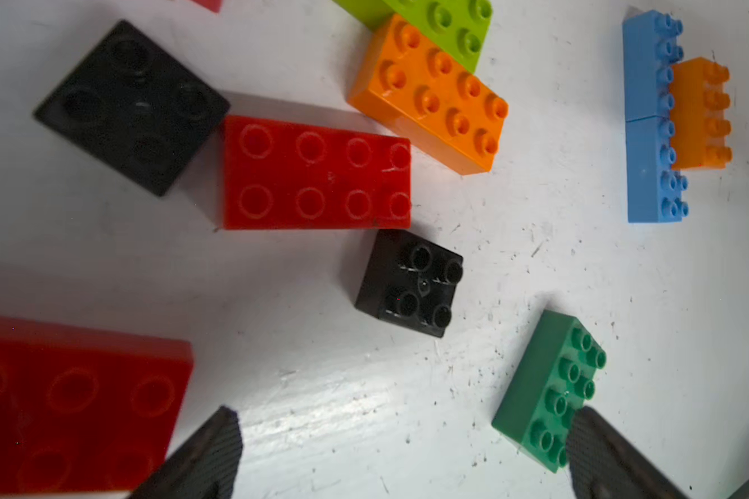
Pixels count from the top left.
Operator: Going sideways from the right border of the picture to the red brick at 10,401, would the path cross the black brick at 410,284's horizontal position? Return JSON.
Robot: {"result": "yes"}
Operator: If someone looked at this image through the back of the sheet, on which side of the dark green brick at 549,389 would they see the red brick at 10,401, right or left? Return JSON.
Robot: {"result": "right"}
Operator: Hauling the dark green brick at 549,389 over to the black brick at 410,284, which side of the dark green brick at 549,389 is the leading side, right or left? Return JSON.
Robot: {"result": "left"}
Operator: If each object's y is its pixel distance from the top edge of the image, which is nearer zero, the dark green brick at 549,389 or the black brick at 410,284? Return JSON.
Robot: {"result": "the black brick"}
